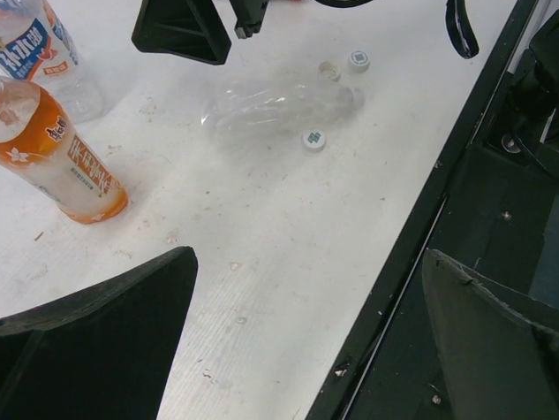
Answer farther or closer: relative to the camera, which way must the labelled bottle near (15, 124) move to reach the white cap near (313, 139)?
Farther

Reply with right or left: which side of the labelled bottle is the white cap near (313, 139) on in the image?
Right

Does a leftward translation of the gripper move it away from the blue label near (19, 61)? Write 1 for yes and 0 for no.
0

